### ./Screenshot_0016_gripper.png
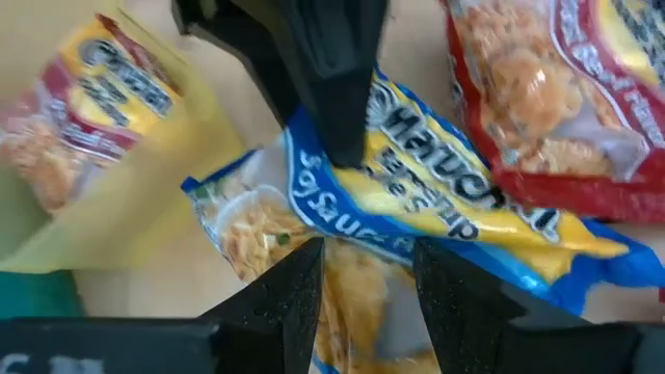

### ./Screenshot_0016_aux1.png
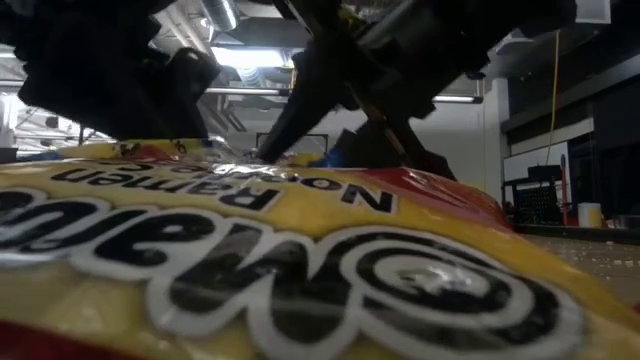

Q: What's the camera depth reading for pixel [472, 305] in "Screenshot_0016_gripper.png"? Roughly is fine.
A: Approximately 7 cm
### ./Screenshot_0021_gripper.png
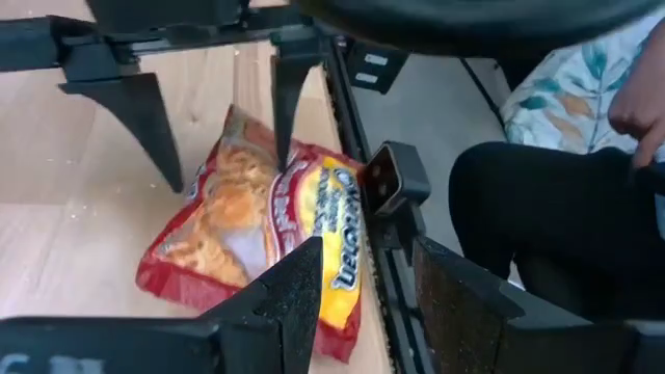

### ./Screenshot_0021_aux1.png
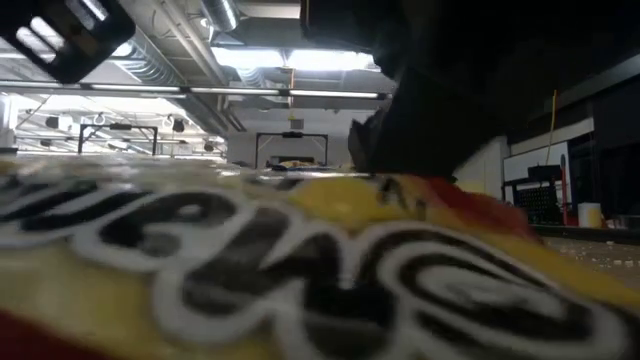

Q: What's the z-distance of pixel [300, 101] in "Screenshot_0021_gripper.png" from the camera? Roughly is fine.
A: Approximately 33 cm
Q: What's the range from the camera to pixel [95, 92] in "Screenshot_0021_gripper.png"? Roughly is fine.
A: Approximately 17 cm
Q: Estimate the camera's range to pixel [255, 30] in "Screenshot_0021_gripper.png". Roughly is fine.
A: Approximately 18 cm
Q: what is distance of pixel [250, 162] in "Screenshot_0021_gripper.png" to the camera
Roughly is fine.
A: Approximately 21 cm
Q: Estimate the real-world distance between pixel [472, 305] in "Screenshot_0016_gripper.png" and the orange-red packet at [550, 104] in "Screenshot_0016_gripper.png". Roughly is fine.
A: Approximately 11 cm
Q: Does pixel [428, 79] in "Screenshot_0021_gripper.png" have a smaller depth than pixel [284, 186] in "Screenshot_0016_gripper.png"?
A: No
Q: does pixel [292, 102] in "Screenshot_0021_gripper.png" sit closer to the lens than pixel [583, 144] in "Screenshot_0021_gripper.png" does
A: Yes
